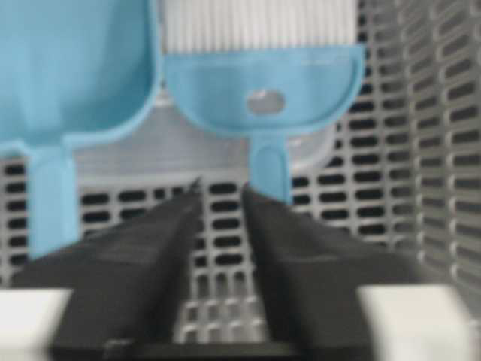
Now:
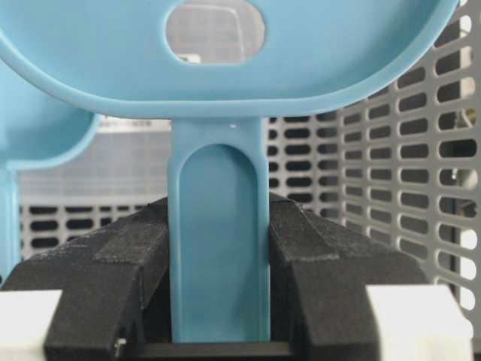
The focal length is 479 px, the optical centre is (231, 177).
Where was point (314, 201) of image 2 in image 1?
[384, 179]
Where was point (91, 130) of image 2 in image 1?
[147, 100]
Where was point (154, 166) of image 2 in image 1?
[213, 142]
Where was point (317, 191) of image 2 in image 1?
[386, 168]
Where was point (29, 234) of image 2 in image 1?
[81, 224]
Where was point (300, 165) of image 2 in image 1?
[365, 142]
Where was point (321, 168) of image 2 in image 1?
[388, 143]
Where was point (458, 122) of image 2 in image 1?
out of view
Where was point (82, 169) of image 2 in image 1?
[136, 148]
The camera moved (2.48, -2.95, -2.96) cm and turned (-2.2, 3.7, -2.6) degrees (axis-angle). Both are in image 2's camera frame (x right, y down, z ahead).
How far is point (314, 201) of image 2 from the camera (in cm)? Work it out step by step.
In image 1: (384, 179)
Lens distortion: small
Without the rotation = (384, 179) rotated by (2.2, -3.7, 2.6) degrees = (351, 167)
Disparity in x = 351 − 314 = 37 px
Pixels from centre = 351 − 231 = 120 px
Depth = (focal length × move right − pixels from centre × move ahead) ÷ disparity = (479 × 2.48 − 120 × (-2.96)) ÷ 37 = (1187.92 − (-355.2)) ÷ 37 = 1543.12 ÷ 37 = 41.7 cm
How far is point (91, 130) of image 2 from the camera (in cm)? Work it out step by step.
In image 1: (147, 100)
Lens distortion: small
Without the rotation = (147, 100) rotated by (2.2, -3.7, 2.6) degrees = (118, 75)
Disparity in y = 75 − 130 = -55 px
Pixels from centre = 75 − 177 = -102 px
Depth = (focal length × move down − pixels from centre × move ahead) ÷ disparity = (479 × (-2.95) − (-102) × (-2.96)) ÷ (-55) = (-1413.05 − 301.92) ÷ (-55) = -1714.97 ÷ (-55) = 31.2 cm
